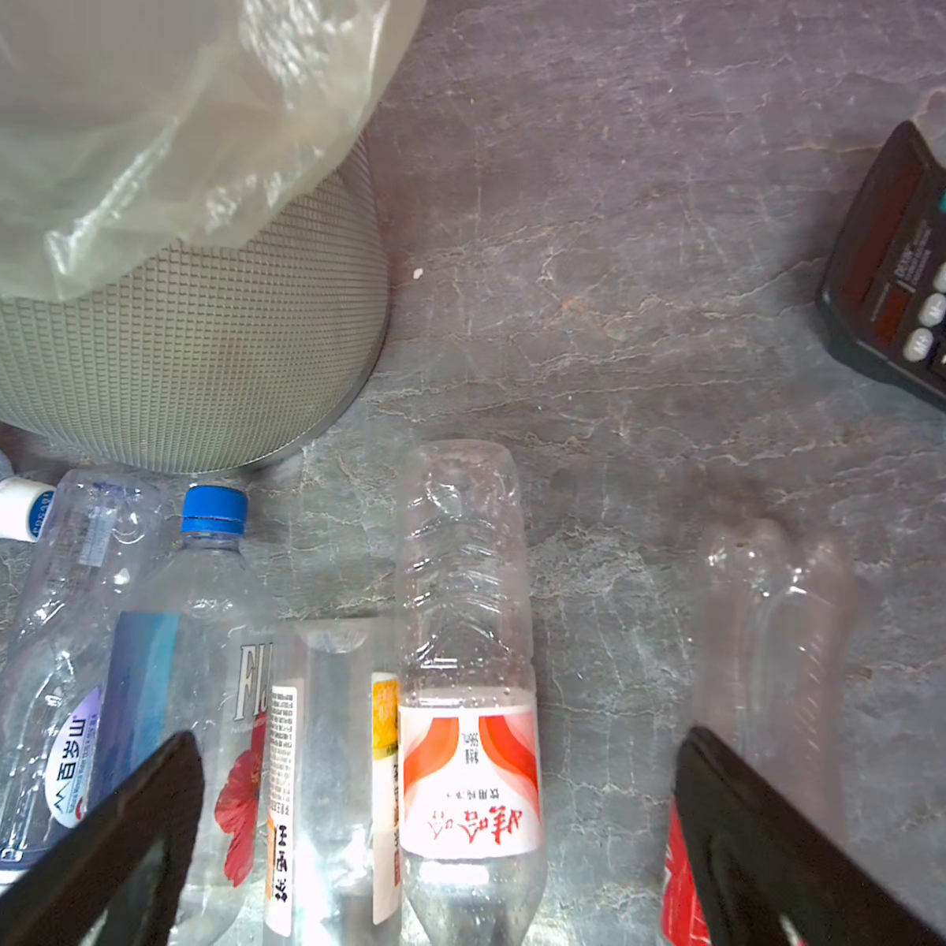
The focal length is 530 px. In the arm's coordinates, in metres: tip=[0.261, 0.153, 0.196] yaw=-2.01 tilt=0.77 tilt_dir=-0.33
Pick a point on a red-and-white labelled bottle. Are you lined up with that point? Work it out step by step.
Red-and-white labelled bottle: pixel (466, 762)
Spot straight below the gripper: (469, 697)
Gap right in the picture ≈ -0.002 m
Gap up in the picture ≈ -0.022 m
Picture right, in the arm's axes = (cos(yaw), sin(yaw)) = (cos(-2.01), sin(-2.01)) = (-0.425, -0.905)
Picture up, in the arm's axes = (-sin(yaw), cos(yaw)) = (0.905, -0.425)
Move = gap right × picture right + gap up × picture up = -0.002 × (-0.425, -0.905) + (-0.022) × (0.905, -0.425) = (-0.019, 0.011) m
New position = tip + move = (0.261, 0.153) + (-0.019, 0.011) = (0.242, 0.164) m
Distance to move = √((-0.019)² + 0.011²) = 0.022 m
Lined up (within 0.02 m)? 0.022 ≥ 0.02, so no
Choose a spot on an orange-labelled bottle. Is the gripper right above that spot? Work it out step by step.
Orange-labelled bottle: pixel (333, 777)
Spot straight below the gripper: (469, 697)
Gap right in the picture ≈ -0.058 m
Gap up in the picture ≈ -0.030 m
Picture right, in the arm's axes = (cos(yaw), sin(yaw)) = (cos(-2.01), sin(-2.01)) = (-0.425, -0.905)
Picture up, in the arm's axes = (-sin(yaw), cos(yaw)) = (0.905, -0.425)
Move = gap right × picture right + gap up × picture up = -0.058 × (-0.425, -0.905) + (-0.030) × (0.905, -0.425) = (-0.002, 0.065) m
New position = tip + move = (0.261, 0.153) + (-0.002, 0.065) = (0.259, 0.218) m
Distance to move = √((-0.002)² + 0.065²) = 0.065 m
Lined up (within 0.02 m)? 0.065 ≥ 0.02, so no
